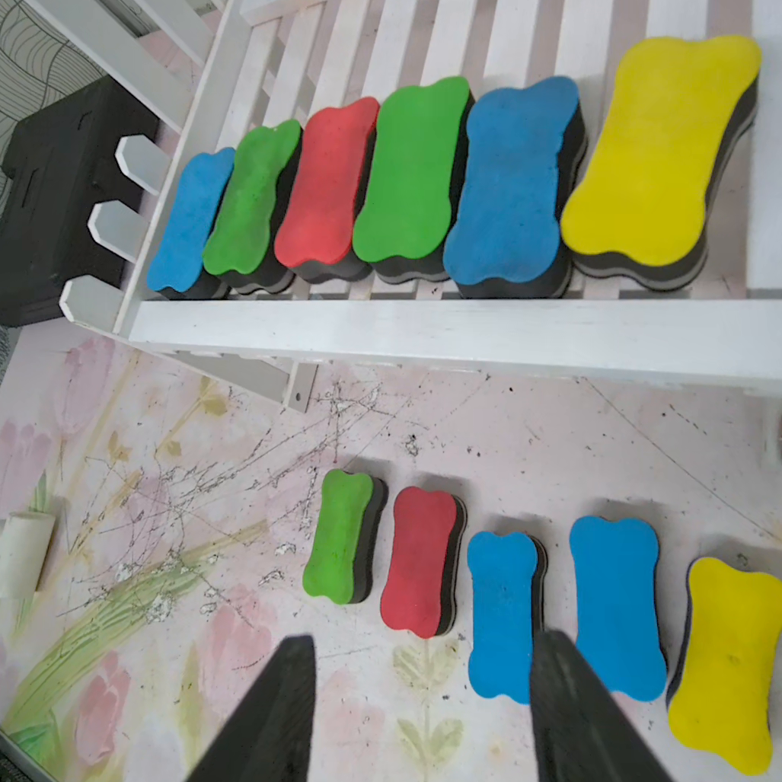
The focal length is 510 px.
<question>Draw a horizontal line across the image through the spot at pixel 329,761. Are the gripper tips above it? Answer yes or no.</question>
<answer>Yes.</answer>
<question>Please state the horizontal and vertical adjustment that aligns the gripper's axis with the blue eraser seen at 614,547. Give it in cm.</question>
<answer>The sideways and vertical offset from the gripper's axis to the blue eraser seen at 614,547 is 9.2 cm to the right and 9.0 cm down.</answer>
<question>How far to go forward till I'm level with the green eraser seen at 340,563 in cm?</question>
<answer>Something like 15.9 cm.</answer>
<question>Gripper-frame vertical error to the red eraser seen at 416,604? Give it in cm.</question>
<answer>The gripper's vertical error to the red eraser seen at 416,604, expressed in its own frame, is 14.1 cm down.</answer>
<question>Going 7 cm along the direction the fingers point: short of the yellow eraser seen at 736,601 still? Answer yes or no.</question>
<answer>Yes</answer>
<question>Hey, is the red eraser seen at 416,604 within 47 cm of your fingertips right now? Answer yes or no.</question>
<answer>Yes</answer>
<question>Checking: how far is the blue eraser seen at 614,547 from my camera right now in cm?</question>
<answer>24.1 cm or so.</answer>
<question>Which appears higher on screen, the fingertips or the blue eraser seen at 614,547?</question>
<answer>In the photo, the blue eraser seen at 614,547 appears higher than the fingertips.</answer>
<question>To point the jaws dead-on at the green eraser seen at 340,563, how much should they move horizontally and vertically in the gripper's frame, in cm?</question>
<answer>Move the gripper 4.6 cm to the left and 14.2 cm down.</answer>
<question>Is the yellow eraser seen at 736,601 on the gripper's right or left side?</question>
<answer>Looks like right.</answer>
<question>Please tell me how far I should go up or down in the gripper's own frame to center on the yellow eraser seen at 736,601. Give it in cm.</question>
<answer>It's 8.9 cm down.</answer>
